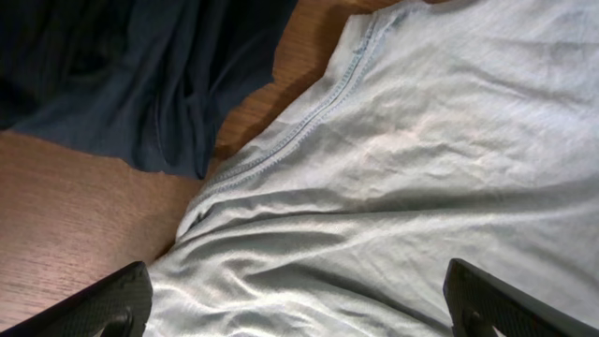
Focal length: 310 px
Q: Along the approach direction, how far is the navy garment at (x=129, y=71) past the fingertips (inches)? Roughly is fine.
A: About 3 in
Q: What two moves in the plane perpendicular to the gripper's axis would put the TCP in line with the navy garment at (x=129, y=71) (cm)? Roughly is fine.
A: Left by 8 cm, then up by 5 cm
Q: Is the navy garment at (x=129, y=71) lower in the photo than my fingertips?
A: No
